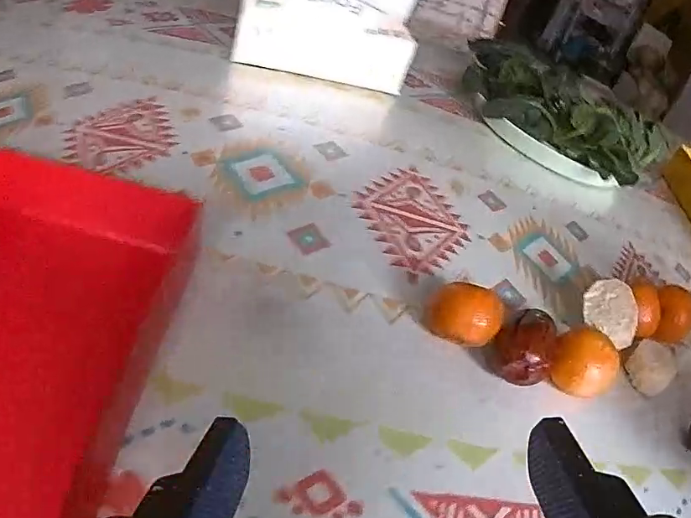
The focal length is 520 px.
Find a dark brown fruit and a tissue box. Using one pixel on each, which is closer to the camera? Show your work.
Dark brown fruit: at (524, 347), depth ≈ 21.9 cm
Tissue box: at (333, 37), depth ≈ 35.6 cm
Comparison: 21.9 < 35.6
Closer: dark brown fruit
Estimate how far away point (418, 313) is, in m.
0.248
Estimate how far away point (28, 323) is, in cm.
16.7
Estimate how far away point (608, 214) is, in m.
0.394
